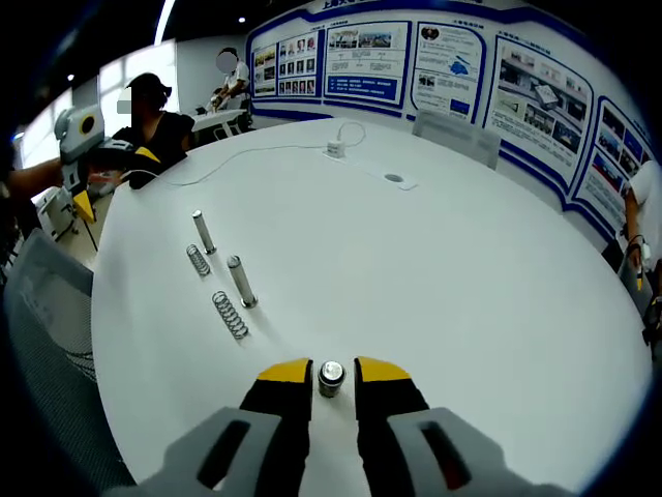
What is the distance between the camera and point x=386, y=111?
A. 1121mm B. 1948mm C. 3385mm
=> B. 1948mm
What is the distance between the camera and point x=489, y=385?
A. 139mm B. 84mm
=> A. 139mm
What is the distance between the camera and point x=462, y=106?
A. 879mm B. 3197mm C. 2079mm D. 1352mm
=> D. 1352mm
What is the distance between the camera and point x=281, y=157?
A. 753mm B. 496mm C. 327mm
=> B. 496mm
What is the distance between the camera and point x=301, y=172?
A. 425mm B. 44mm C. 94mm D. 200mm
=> A. 425mm
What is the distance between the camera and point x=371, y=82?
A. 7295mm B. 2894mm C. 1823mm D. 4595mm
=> C. 1823mm
